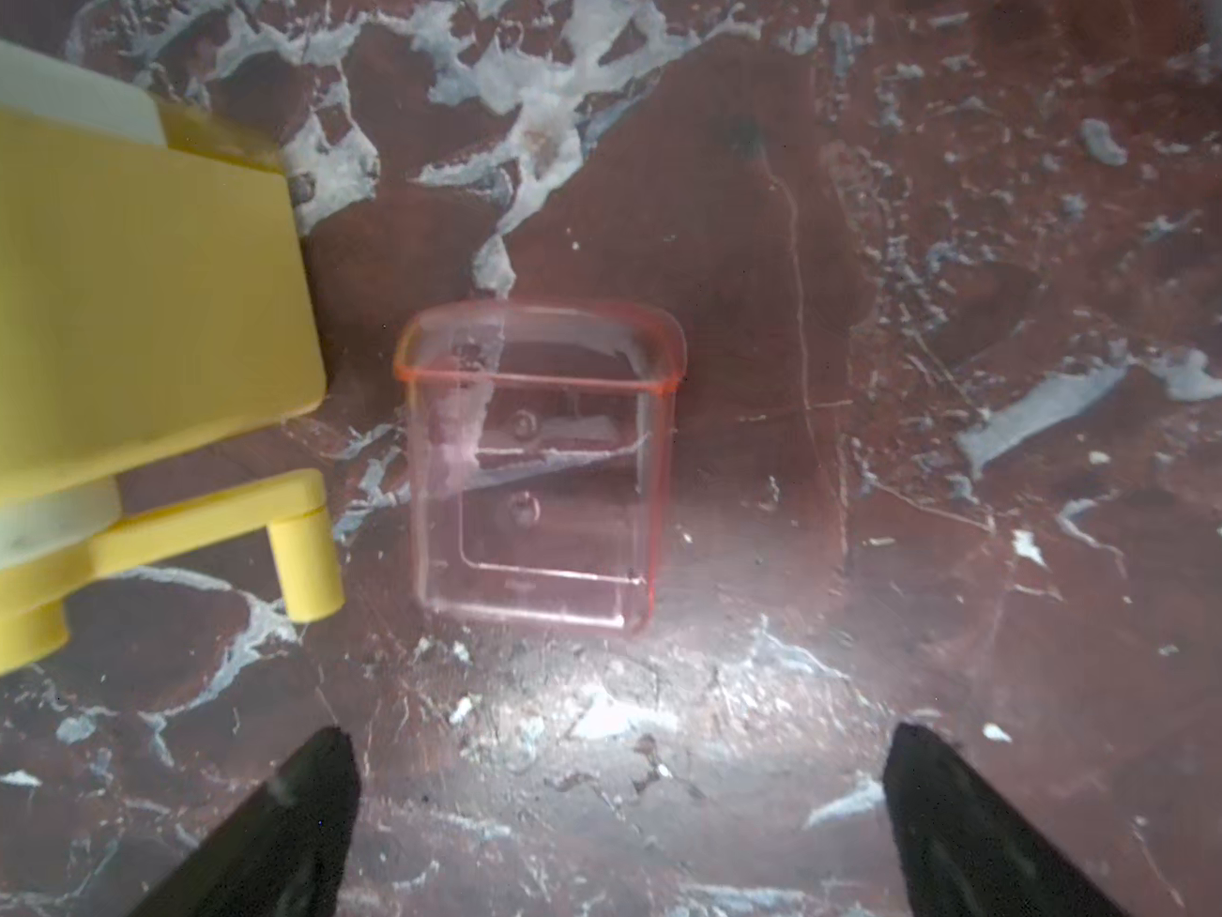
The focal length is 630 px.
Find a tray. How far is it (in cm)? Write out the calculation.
Location: (542, 470)
Edge pixels: (406, 447), (668, 473)
Size in pixels = sqrt((668 - 406)**2 + (473 - 447)**2) = 263 px
Actual size ~ 6.0 cm
Depth = focal length * actual size / size in pixels = 630 * 6.0 / 263 = 14.4 cm
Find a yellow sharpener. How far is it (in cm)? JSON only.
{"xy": [7, 282], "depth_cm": 8.5}
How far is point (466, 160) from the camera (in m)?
0.14
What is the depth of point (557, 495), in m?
0.15
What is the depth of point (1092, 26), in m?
0.12
